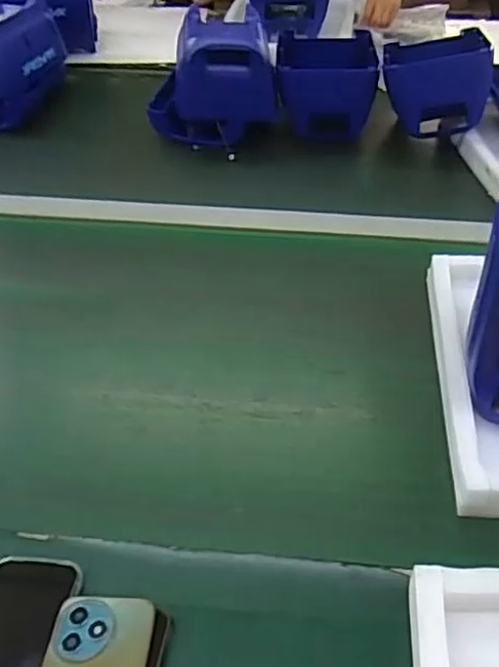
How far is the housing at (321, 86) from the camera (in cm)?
117.4
